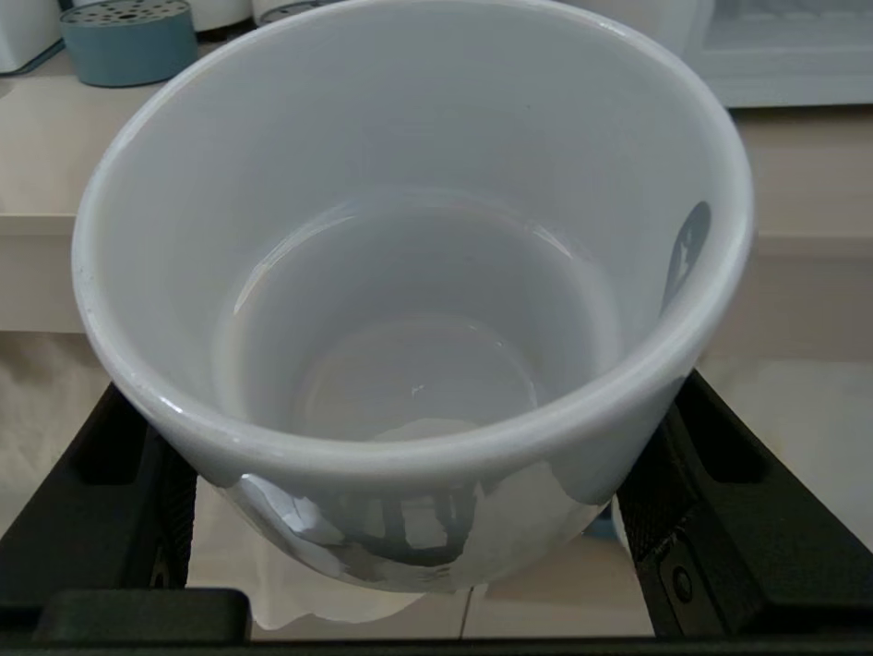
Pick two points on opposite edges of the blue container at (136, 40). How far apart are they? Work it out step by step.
True size ~ 11.1 cm
Opposite edges: (69, 52), (193, 30)
Apparent size = sqrt((193 - 69)**2 + (52 - 30)**2) = 126 px
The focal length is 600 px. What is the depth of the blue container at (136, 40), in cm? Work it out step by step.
Distance = focal length * true size / apparent size = 600 * 11.1 / 126 = 52.9 cm
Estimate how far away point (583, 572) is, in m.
0.70
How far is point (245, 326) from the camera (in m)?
0.12
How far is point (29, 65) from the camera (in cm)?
59.4
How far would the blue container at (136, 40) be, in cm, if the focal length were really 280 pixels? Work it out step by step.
Distance = focal length * true size / apparent size = 280 * 11.1 / 126 = 24.7 cm
